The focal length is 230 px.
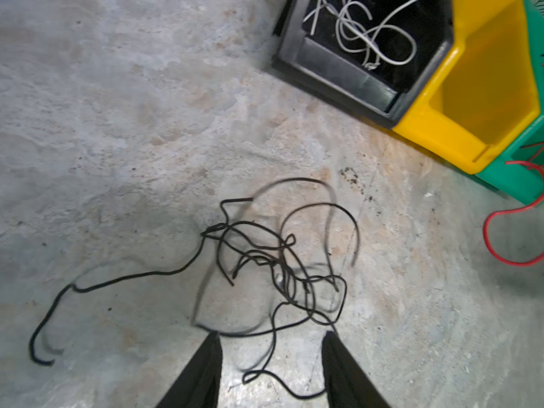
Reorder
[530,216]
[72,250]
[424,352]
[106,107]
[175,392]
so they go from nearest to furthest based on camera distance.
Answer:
[175,392]
[72,250]
[106,107]
[424,352]
[530,216]

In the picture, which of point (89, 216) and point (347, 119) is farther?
point (347, 119)

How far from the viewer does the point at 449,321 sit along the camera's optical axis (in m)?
0.231

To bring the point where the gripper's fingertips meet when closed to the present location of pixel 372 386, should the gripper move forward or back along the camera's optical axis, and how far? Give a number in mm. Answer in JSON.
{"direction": "back", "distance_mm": 28}

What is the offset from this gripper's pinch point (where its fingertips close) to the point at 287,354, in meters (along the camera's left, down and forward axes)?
(-0.012, 0.047, 0.068)

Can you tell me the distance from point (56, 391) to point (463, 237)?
0.367m

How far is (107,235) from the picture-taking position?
0.133 m

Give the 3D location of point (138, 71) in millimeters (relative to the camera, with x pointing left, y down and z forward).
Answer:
(91, -84, 158)

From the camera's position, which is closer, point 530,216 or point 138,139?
point 138,139

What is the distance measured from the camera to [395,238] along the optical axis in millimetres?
223

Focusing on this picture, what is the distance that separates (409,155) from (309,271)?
6.83 inches

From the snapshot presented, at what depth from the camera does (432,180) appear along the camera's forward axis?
0.858 ft

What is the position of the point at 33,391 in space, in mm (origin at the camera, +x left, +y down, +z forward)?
(117, 86, 109)

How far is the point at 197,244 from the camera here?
0.151 m

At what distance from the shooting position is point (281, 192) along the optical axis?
183 mm

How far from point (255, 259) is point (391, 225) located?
5.63 inches

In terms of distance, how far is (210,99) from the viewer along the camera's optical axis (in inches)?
6.86

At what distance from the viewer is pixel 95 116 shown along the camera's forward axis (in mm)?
143

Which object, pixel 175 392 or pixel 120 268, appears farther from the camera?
pixel 120 268

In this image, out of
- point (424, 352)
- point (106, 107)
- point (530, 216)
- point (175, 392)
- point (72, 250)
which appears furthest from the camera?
point (530, 216)

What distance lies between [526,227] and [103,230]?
1.626 ft

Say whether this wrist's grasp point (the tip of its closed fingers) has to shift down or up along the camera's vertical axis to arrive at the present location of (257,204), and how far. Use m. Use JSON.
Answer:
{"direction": "up", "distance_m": 0.053}

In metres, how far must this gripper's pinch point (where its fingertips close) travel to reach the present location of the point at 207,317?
0.068

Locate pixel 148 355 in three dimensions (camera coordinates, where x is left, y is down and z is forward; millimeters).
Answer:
(71, 82, 129)

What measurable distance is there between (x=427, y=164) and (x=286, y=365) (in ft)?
0.808

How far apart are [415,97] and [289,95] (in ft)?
0.340

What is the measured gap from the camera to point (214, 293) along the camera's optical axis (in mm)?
150
